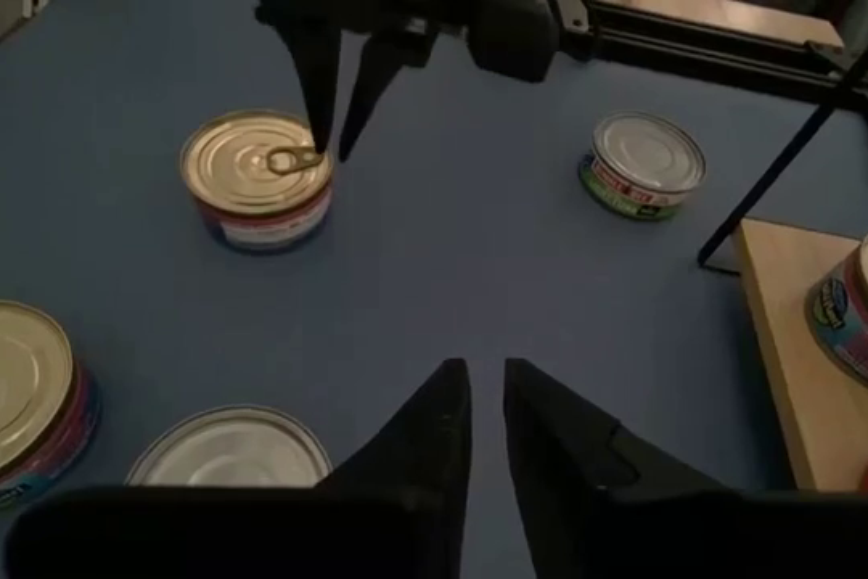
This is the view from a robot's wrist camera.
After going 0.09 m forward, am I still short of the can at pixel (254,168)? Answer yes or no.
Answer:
yes
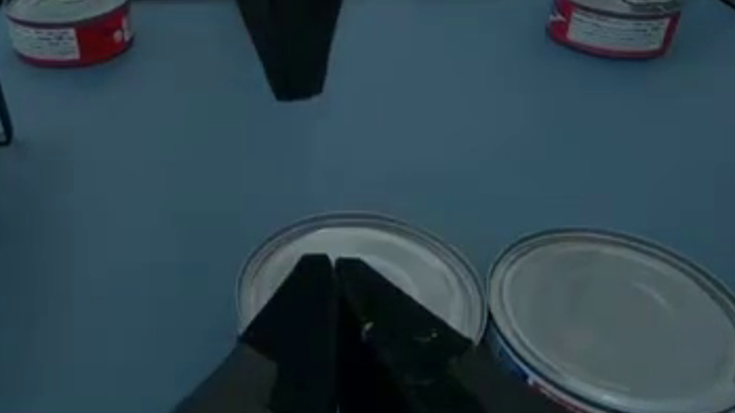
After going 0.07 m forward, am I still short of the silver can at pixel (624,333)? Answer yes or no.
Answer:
yes
